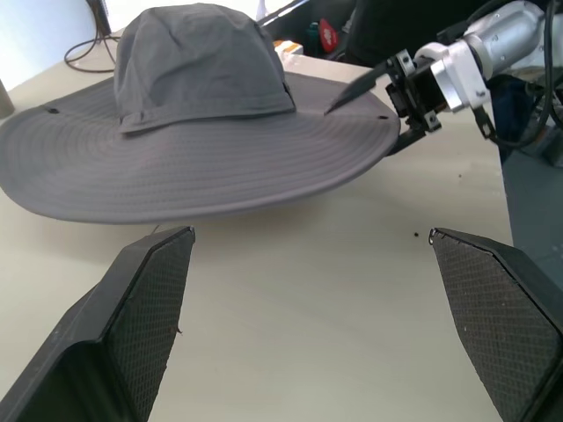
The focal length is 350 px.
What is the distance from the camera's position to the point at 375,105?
14.06 inches

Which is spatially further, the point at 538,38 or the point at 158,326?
the point at 538,38

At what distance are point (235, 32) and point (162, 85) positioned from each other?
0.086 metres

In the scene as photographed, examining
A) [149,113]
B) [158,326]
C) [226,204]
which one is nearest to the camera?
[158,326]

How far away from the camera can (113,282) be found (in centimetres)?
6.6

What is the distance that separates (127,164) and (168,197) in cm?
6.3

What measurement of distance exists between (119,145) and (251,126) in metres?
0.120

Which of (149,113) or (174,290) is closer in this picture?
(174,290)

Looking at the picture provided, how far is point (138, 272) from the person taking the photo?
0.068 m

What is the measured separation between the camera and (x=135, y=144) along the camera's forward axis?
1.007 ft

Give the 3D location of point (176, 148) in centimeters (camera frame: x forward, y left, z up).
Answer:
(28.7, 8.8, 5.3)

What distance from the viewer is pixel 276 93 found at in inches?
13.58

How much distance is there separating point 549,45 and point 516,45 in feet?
0.076

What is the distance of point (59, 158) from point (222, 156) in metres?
0.140

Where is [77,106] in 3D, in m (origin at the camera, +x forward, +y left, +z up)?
(0.365, 0.218, 0.113)

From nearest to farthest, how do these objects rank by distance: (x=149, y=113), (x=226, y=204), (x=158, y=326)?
(x=158, y=326)
(x=226, y=204)
(x=149, y=113)

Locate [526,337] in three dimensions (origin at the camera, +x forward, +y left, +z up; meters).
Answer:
(0.063, -0.045, -0.023)

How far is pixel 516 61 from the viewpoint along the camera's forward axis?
302mm

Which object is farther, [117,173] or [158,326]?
[117,173]

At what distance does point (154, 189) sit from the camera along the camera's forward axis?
0.247 metres

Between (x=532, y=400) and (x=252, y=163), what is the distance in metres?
0.235

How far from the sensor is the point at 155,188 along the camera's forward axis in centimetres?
24.8

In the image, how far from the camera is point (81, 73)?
642 millimetres
